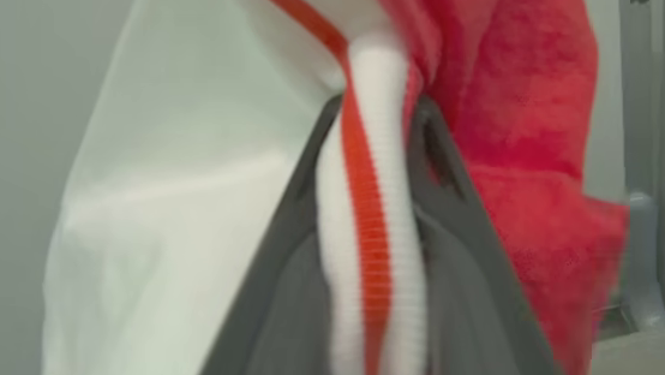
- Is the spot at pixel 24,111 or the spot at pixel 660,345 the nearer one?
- The spot at pixel 660,345.
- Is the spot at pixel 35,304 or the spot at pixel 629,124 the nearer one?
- The spot at pixel 629,124.
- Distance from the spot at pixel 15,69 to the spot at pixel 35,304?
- Around 30.0 centimetres.
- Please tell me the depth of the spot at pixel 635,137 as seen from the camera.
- Around 58.7 centimetres.
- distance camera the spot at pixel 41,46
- Around 52.3 centimetres.
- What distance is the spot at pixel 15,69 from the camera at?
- Around 53.6 centimetres.
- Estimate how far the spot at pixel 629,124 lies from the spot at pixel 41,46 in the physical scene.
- Around 57.2 centimetres.
